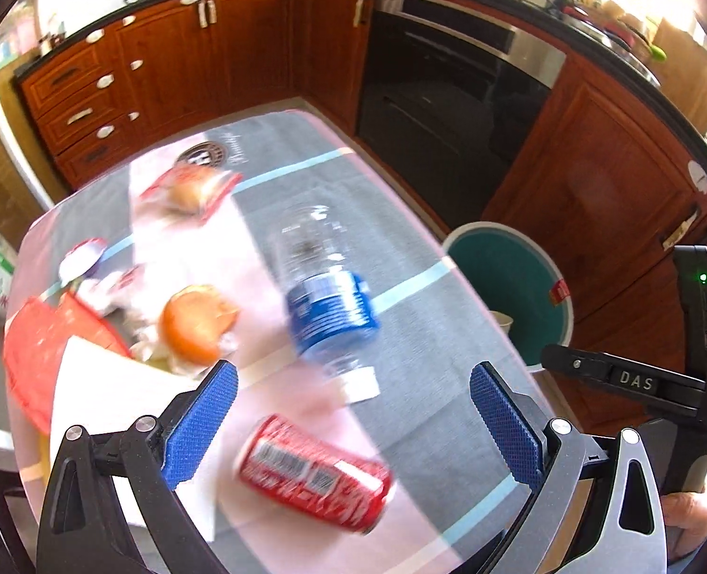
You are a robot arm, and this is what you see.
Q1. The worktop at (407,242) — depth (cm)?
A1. 30.1 centimeters

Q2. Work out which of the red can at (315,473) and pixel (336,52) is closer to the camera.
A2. the red can at (315,473)

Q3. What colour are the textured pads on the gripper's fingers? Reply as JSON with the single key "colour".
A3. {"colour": "blue"}

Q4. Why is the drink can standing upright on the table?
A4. It isn't upright; the can is lying on its side.

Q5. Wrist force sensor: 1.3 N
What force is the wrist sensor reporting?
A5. 1.3 N

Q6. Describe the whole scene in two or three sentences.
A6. A table with a striped cloth stands in a kitchen with wooden cabinets, and a gripper with two textured pads reaches in from the bottom of the view. On the table are a drink can, a plastic bottle, a round bun-like item, a sheet of white paper and some wrappers. An open bin stands on the floor beside the table.

